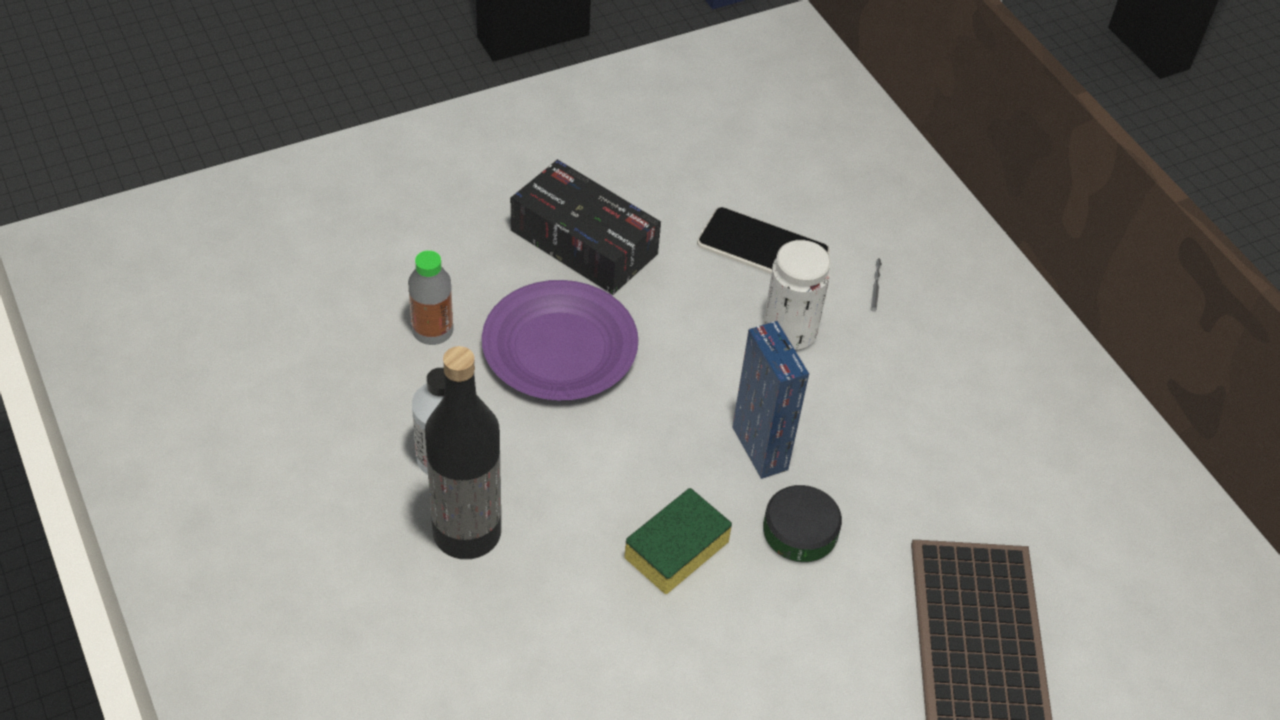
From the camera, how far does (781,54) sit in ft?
7.66

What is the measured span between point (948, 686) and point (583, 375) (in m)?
0.56

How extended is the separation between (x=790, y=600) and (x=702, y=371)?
12.85 inches

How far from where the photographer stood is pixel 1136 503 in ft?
6.14

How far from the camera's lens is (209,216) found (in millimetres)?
2074

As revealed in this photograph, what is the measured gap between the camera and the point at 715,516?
70.12 inches

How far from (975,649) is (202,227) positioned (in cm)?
108.0

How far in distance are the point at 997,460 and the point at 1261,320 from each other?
0.33m

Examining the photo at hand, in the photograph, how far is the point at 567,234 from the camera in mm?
2008

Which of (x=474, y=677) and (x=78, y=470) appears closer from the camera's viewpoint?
(x=474, y=677)

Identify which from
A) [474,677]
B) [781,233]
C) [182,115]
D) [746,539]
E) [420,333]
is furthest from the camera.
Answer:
[182,115]

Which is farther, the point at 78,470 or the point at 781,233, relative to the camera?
the point at 781,233

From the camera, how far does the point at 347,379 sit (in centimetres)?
192.0

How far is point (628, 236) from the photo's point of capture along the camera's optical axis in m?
2.01

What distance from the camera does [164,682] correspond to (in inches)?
65.39

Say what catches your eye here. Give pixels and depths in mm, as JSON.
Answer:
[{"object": "phone", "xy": [747, 239], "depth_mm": 2089}, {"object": "box", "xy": [585, 226], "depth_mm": 2014}]

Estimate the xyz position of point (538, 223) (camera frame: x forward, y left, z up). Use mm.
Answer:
(2035, 127, 171)

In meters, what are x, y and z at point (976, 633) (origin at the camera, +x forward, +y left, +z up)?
(1.731, -0.358, -0.291)
